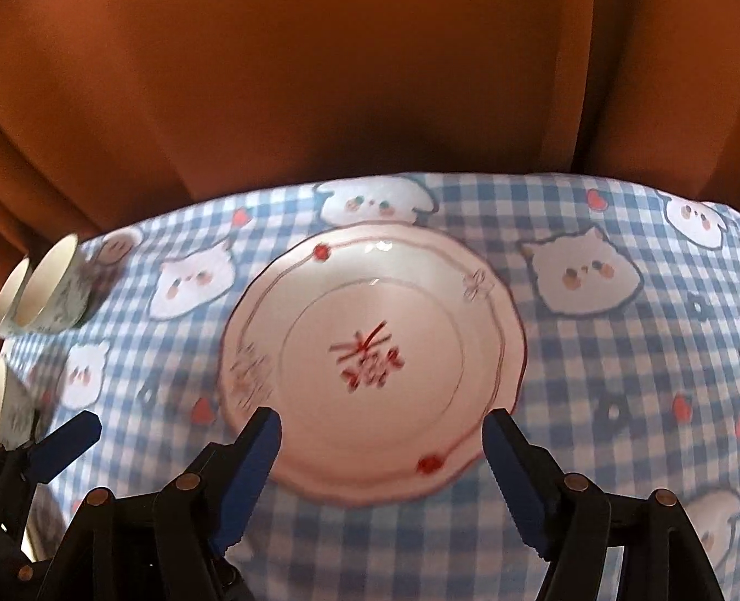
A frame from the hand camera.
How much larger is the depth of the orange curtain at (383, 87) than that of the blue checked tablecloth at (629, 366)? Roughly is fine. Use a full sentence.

The range offset of the orange curtain at (383, 87) beyond the blue checked tablecloth at (629, 366) is 56 mm.

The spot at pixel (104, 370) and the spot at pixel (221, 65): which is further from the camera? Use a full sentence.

Between the spot at pixel (104, 370) and the spot at pixel (221, 65), the greater distance from the camera belongs to the spot at pixel (104, 370).

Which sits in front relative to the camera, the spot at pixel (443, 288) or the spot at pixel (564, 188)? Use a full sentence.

Out of the spot at pixel (443, 288) and the spot at pixel (564, 188), closest to the camera is the spot at pixel (443, 288).

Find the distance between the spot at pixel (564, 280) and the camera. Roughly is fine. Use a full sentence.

The camera is separated from the spot at pixel (564, 280) by 222 mm.

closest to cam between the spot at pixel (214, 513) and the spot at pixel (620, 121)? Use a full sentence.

Between the spot at pixel (214, 513) and the spot at pixel (620, 121), the one closer to the camera is the spot at pixel (214, 513).

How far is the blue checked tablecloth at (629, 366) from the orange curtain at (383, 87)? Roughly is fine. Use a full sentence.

Between the blue checked tablecloth at (629, 366) and the orange curtain at (383, 87), the distance is 277 mm.

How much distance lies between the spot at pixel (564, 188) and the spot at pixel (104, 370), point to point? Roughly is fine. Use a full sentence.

The estimated distance from the spot at pixel (104, 370) to the spot at pixel (564, 188) is 460 mm.

